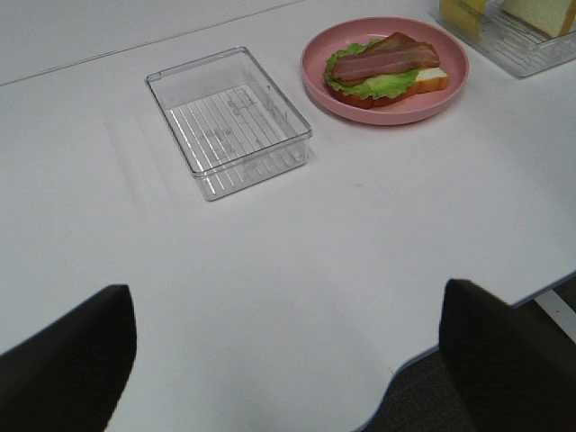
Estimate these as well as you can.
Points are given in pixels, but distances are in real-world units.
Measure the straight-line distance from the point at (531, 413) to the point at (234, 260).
351 millimeters
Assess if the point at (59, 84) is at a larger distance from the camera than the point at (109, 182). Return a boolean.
True
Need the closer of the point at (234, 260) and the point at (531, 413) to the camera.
The point at (531, 413)
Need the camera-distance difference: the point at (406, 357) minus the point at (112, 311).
249 millimeters
